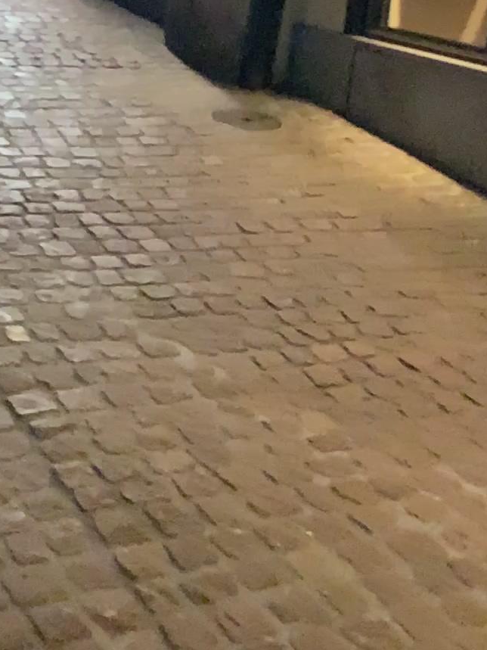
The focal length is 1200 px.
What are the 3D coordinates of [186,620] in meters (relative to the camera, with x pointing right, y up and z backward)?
(-0.10, -0.51, -2.06)

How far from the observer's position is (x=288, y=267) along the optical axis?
12.1ft

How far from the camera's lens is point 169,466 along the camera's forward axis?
2505 mm

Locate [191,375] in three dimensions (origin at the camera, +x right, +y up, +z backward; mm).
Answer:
(-126, -123, -2913)

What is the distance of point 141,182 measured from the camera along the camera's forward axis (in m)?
4.14

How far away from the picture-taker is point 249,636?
2.05 metres

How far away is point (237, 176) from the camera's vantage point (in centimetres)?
434

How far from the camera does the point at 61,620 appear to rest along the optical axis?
2.01 meters

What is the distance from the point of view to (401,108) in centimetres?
495

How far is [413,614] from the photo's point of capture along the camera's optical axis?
7.14 ft

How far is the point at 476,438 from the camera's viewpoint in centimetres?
284

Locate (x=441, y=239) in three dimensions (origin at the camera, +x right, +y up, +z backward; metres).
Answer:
(0.66, 0.29, -4.09)
